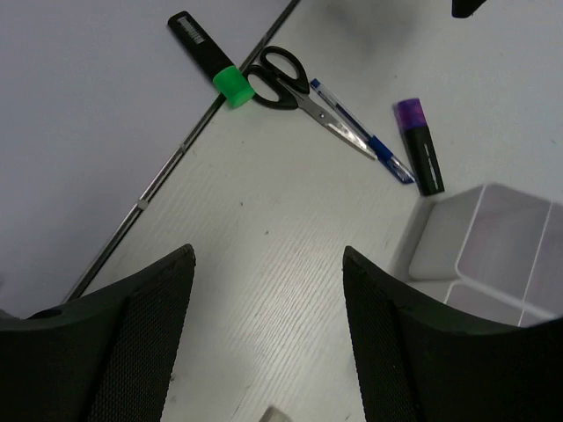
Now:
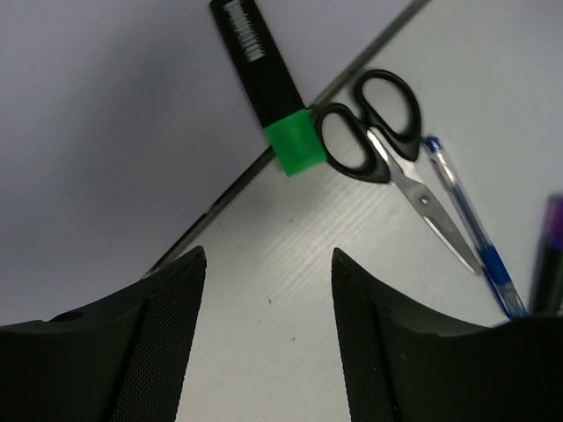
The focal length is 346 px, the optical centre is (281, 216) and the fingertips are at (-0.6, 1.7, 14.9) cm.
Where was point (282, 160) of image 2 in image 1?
[228, 99]
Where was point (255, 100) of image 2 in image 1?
[204, 63]
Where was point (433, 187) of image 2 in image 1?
[324, 107]
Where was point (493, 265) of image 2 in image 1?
[379, 148]
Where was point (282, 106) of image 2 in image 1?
[221, 63]
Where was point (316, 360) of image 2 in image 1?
[289, 247]
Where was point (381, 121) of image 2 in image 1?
[282, 73]
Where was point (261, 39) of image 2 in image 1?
[201, 33]
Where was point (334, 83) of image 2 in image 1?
[248, 59]
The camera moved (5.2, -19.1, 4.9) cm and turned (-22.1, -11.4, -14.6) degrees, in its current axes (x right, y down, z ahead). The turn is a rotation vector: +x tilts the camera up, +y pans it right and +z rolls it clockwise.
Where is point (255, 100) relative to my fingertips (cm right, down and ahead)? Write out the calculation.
In image 1: (204, 63)
Lens distortion: small
Without the rotation = (204, 63) rotated by (22.1, 11.4, 14.6) degrees = (335, -147)
Shift in y = -147 - 100 = -247 px
Pixels from centre = -147 - 216 = -363 px
Depth = (focal length · move down - pixels from centre · move ahead) / shift = (346 · (-19.1) - (-363) · 4.9) / (-247) = (-6608.6 - (-1778.7)) / (-247) = -4829.9 / (-247) = 19.6 cm
Right of the camera = (x - centre x) · depth / focal length = (255 - 281) · 19.6 / 346 = -1.5 cm
Down from the camera = (y - centre y) · depth / focal length = (100 - 216) · 19.6 / 346 = -6.6 cm
Offset = (right, down, depth) - fingertips = (-1.5, -6.6, 19.6) - (-0.6, 1.7, 14.9) = (-0.9, -8.3, 4.7) cm
Would closing now pinch that exact spot? no
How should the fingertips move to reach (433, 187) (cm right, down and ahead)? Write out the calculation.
In image 1: (324, 107)
Lens distortion: small
Without the rotation = (324, 107) rotated by (22.1, 11.4, 14.6) degrees = (472, -51)
Shift in y = -51 - 187 = -238 px
Pixels from centre = -51 - 216 = -267 px
Depth = (focal length · move down - pixels from centre · move ahead) / shift = (346 · (-19.1) - (-267) · 4.9) / (-238) = (-6608.6 - (-1308.3)) / (-238) = -5300.3 / (-238) = 22.3 cm
Right of the camera = (x - centre x) · depth / focal length = (433 - 281) · 22.3 / 346 = 9.8 cm
Down from the camera = (y - centre y) · depth / focal length = (187 - 216) · 22.3 / 346 = -1.9 cm
Offset = (right, down, depth) - fingertips = (9.8, -1.9, 22.3) - (-0.6, 1.7, 14.9) = (10.4, -3.6, 7.4) cm
Would closing now pinch that exact spot? no
